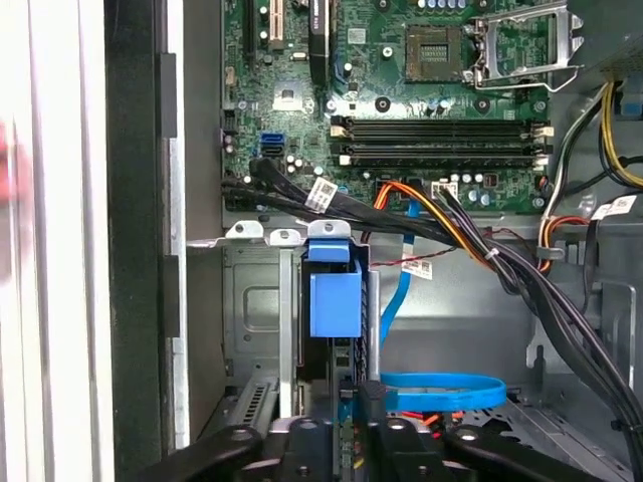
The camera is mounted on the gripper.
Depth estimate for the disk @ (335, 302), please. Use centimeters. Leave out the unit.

16.3

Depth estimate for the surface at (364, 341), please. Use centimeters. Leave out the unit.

17.4

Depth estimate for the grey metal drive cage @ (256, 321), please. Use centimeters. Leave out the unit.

31.8

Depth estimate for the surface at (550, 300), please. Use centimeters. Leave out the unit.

21.9

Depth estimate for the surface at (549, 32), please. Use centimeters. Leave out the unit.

28.8

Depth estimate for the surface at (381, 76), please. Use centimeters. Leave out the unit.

29.9

